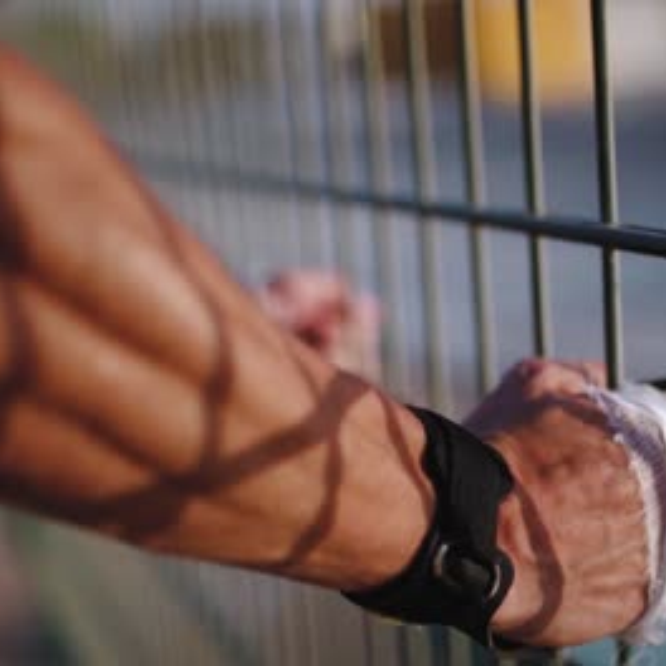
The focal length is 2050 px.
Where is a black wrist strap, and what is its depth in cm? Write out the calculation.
Position in the image: (452, 538)
Edges: (442, 624), (467, 432)
Size in the image = √((467 − 442)² + (624 − 432)²) = 194 px
Physical size ≈ 7.0 cm
Depth = focal length × physical size ÷ size in the image = 2050 × 7.0 ÷ 194 = 74.0 cm
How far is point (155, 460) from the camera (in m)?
0.650
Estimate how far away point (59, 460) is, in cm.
63.9
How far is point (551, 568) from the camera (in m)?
0.781
